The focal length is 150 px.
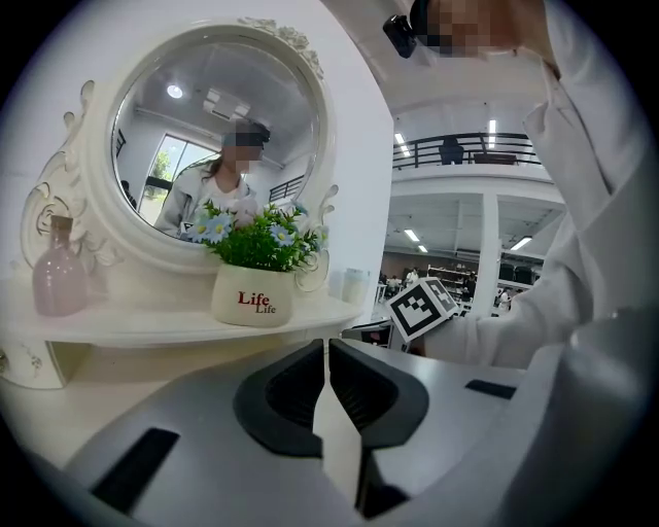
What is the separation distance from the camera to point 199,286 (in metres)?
0.198

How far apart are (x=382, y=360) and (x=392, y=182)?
318.9 centimetres

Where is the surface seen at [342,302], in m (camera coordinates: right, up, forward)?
(0.046, -0.112, 0.440)

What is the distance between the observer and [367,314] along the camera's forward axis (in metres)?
0.757

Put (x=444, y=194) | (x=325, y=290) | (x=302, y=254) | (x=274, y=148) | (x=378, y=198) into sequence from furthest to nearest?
(x=444, y=194) > (x=378, y=198) > (x=325, y=290) > (x=274, y=148) > (x=302, y=254)

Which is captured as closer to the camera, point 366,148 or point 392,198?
point 366,148

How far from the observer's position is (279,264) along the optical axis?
0.215 meters

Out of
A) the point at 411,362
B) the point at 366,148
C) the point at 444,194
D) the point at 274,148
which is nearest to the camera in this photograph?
the point at 411,362

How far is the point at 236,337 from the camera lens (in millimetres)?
168

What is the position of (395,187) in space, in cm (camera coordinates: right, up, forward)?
(127.2, 138.9, 254.2)

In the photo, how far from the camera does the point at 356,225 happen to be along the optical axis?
55.8 cm

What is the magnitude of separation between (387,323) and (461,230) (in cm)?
421.2

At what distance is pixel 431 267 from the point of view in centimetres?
407.7

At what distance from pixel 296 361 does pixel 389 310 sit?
0.574 feet

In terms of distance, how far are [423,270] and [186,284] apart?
507.7cm

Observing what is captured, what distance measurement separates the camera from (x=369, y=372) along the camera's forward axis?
0.206 feet

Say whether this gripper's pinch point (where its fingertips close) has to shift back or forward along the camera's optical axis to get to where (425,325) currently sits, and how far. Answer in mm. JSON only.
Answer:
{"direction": "forward", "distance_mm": 58}

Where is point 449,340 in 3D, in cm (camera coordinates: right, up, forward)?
(16.3, -10.2, 16.1)

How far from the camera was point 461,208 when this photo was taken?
226.8cm

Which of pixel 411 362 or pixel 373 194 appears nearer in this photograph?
pixel 411 362

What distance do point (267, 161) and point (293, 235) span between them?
22.4 centimetres

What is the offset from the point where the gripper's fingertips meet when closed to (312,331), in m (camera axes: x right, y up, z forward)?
(-0.034, -0.074, 0.164)

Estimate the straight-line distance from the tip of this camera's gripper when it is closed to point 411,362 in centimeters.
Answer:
5.8

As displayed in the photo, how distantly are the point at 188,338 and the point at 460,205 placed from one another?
137.38 inches

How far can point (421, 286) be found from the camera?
18.7cm

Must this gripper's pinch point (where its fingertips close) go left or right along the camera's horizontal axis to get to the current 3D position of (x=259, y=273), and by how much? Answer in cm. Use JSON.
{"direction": "left", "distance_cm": 9.3}
